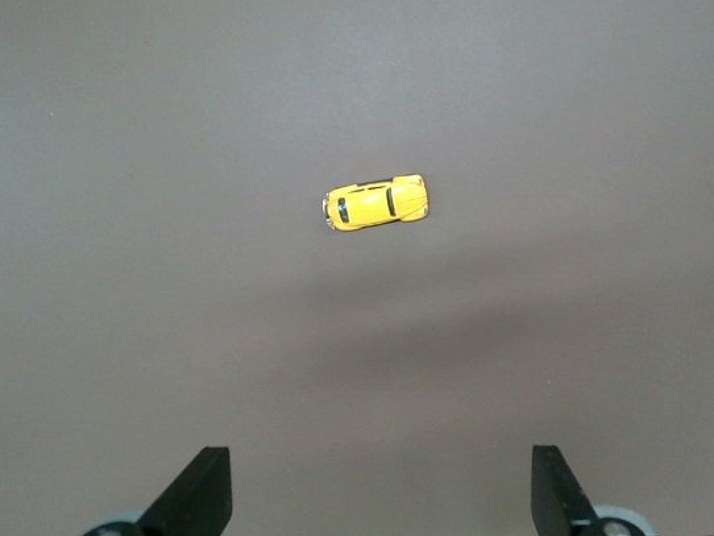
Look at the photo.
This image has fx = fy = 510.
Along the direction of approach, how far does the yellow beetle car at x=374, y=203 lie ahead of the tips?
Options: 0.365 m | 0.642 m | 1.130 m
0.365 m
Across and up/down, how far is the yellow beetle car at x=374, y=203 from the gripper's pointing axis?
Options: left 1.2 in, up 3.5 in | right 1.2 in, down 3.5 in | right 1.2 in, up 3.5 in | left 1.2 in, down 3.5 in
left 1.2 in, up 3.5 in
